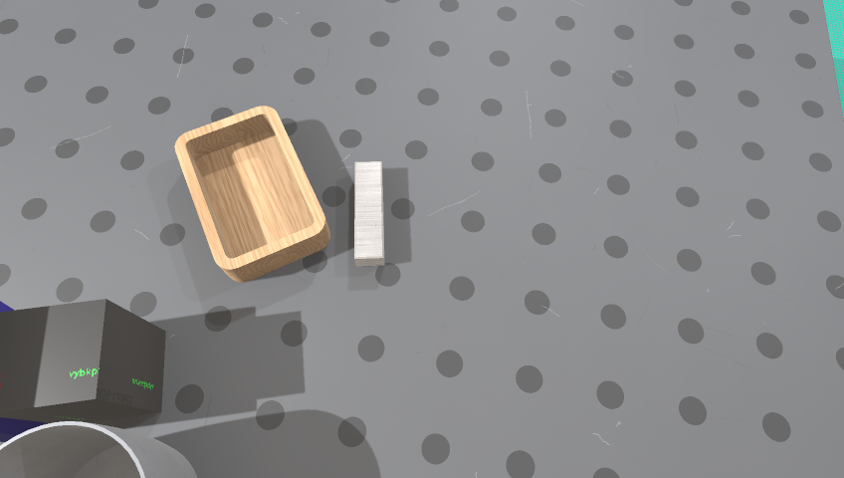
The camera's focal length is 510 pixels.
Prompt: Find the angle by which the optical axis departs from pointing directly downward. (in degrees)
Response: 24

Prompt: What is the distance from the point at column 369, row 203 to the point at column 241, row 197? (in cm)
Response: 8

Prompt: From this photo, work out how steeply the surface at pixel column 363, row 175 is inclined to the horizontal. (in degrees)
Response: 0

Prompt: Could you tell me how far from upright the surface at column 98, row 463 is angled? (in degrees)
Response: 89

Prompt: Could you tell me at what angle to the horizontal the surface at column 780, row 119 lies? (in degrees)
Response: 0

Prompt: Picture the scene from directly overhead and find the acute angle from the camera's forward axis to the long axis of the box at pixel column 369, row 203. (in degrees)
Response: 6

